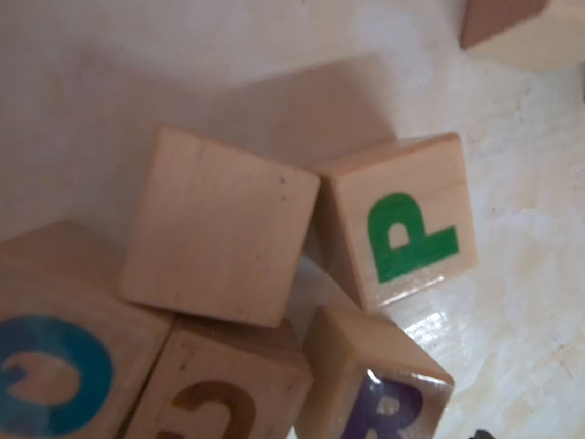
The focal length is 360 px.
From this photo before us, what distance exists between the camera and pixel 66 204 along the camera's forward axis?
0.09m

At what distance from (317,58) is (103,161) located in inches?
2.14

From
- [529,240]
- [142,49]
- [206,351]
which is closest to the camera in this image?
[206,351]

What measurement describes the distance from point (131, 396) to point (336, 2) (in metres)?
0.09

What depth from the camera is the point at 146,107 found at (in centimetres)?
8.8

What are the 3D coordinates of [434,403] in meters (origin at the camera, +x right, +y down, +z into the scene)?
(0.034, 0.041, 0.079)

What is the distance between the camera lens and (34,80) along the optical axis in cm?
8.4

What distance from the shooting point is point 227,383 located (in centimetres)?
6.6

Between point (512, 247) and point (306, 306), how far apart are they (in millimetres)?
71

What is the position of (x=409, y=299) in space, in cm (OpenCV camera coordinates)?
(3.7, 2.3, 10.7)

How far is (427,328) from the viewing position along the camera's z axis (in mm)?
109

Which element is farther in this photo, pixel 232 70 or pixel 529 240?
pixel 529 240

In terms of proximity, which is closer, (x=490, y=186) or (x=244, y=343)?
(x=244, y=343)

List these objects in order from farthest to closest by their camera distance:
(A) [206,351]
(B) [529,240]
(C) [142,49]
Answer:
(B) [529,240] → (C) [142,49] → (A) [206,351]

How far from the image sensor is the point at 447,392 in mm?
79

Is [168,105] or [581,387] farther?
[581,387]

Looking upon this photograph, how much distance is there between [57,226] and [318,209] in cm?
5.5

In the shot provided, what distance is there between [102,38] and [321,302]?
7.7cm

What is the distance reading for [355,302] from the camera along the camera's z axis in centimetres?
7.7

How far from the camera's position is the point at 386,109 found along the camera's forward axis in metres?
0.10

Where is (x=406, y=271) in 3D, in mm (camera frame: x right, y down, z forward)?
(24, 10, 73)

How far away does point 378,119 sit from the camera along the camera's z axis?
96mm

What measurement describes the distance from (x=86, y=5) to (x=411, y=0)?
0.07m
